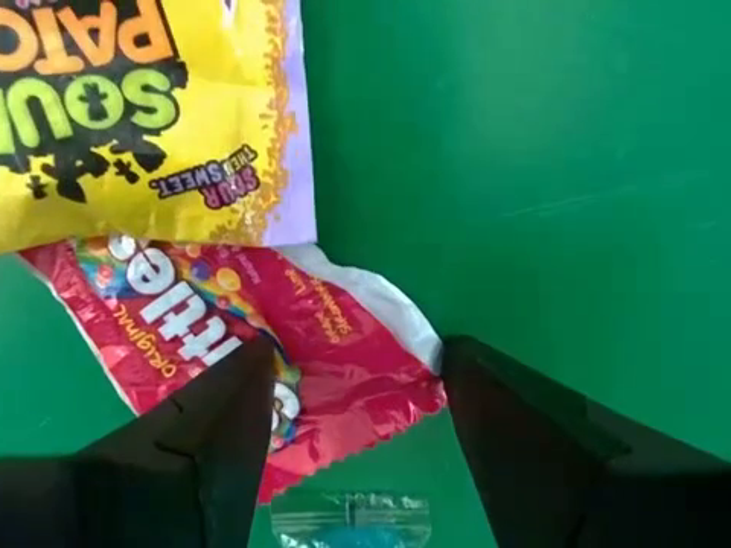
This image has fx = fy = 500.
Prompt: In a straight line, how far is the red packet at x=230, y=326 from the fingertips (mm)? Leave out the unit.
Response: 31

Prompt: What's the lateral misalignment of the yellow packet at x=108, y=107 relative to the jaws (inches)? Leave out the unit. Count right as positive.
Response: -1.7

